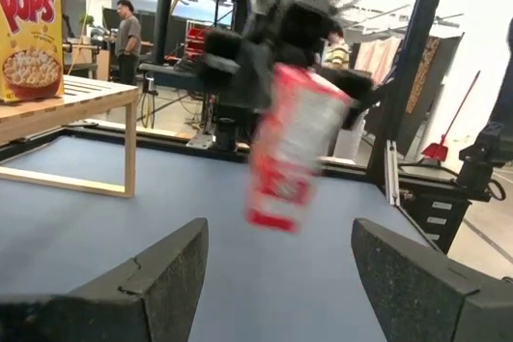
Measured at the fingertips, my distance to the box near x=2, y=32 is 25.5cm.
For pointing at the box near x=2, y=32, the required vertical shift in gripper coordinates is up.
